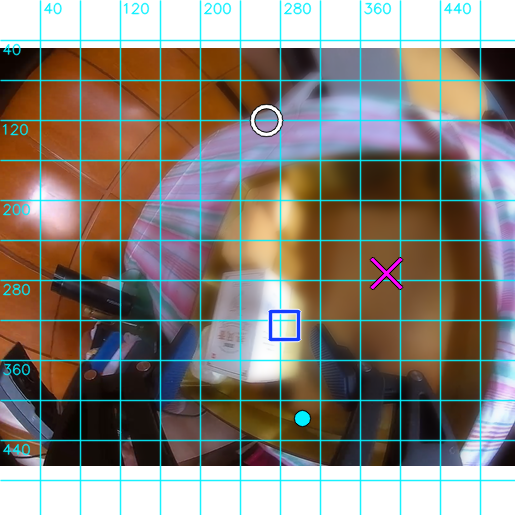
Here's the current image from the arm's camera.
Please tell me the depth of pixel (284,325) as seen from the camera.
Roughly 18.7 centimetres from the viewpoint.

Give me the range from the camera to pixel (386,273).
15.7 centimetres, roughly.

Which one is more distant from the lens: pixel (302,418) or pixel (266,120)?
I'd go with pixel (266,120).

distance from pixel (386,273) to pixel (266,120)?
It's about 45.2 centimetres.

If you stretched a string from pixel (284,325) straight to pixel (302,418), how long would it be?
My estimate is 9.7 centimetres.

